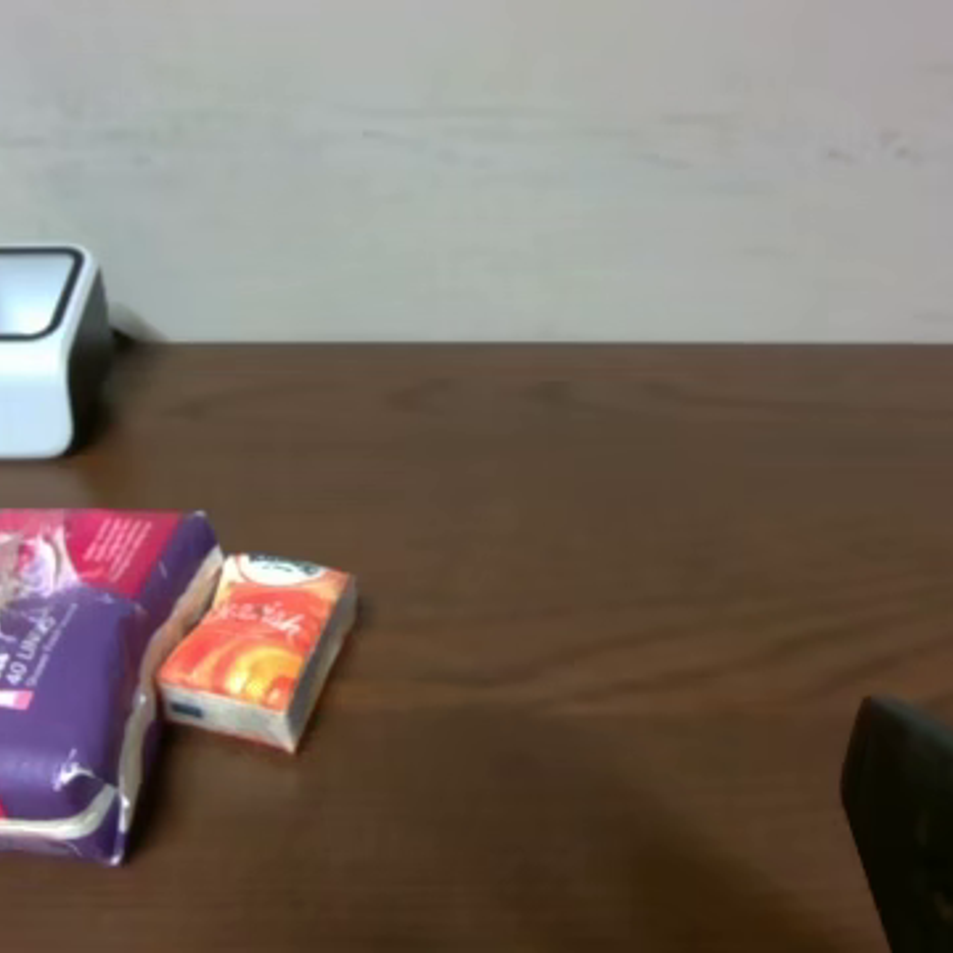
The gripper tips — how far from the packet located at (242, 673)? 20.4 centimeters
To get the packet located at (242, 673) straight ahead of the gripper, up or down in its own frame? down
